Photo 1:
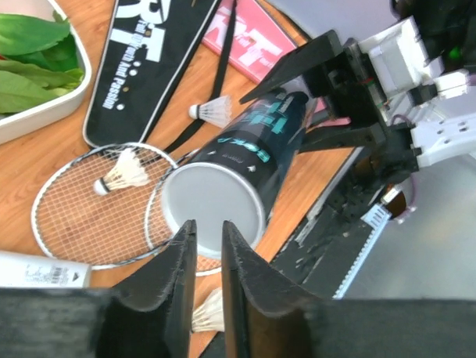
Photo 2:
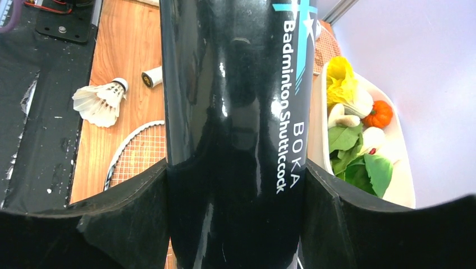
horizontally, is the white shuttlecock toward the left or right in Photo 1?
Left.
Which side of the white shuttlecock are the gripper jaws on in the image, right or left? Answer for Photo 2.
Right.
